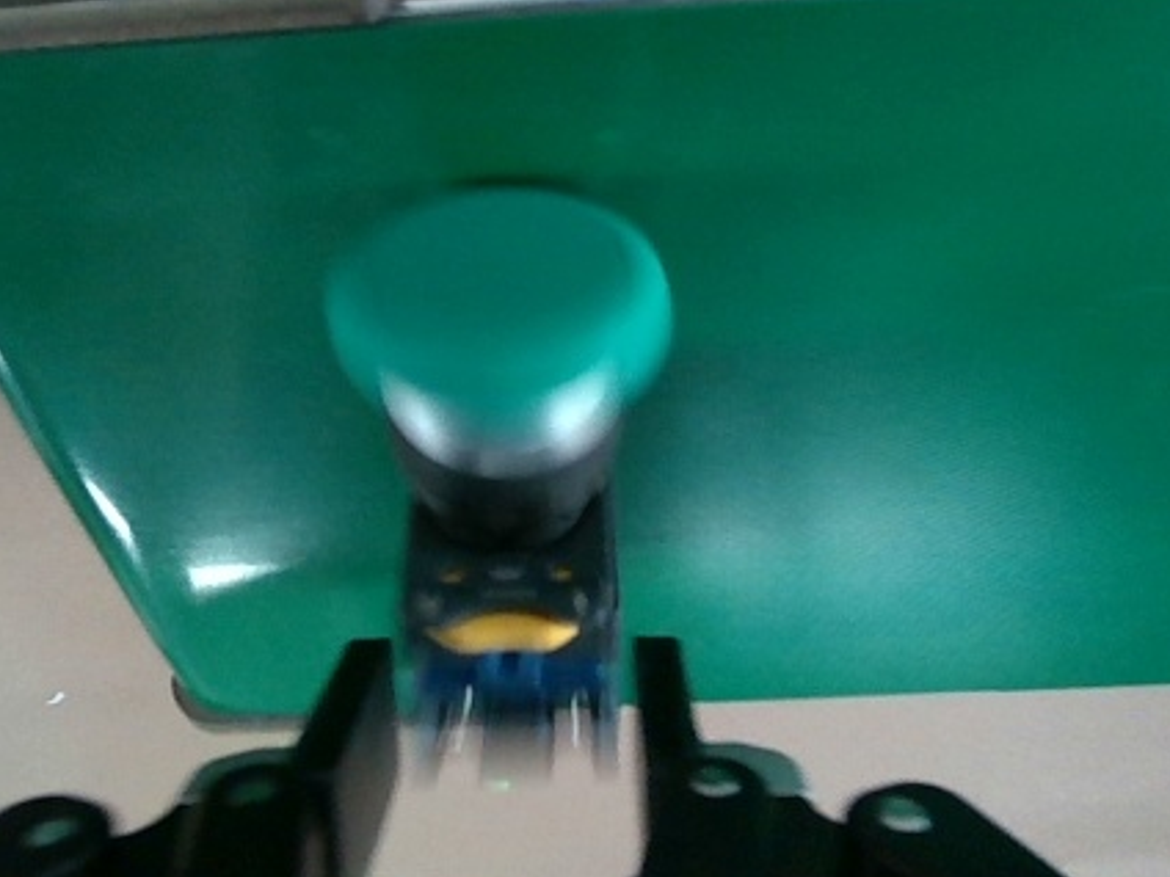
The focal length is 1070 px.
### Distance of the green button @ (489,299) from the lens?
Roughly 130 millimeters.

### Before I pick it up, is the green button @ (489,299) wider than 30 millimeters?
Yes.

